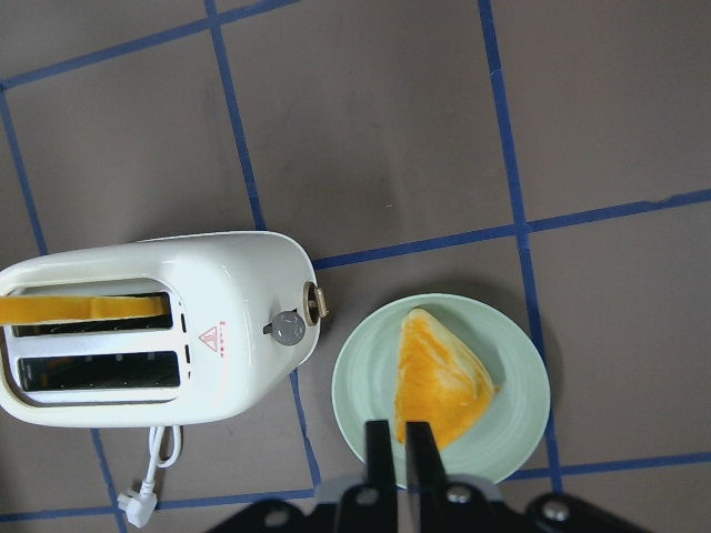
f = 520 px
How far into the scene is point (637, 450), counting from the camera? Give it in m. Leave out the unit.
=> 0.478
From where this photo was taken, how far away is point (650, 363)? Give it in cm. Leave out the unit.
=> 46.2
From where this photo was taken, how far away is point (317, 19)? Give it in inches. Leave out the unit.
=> 18.0
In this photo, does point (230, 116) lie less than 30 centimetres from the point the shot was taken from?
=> no
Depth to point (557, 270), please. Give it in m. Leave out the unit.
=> 0.462
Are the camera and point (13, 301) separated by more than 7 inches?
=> yes
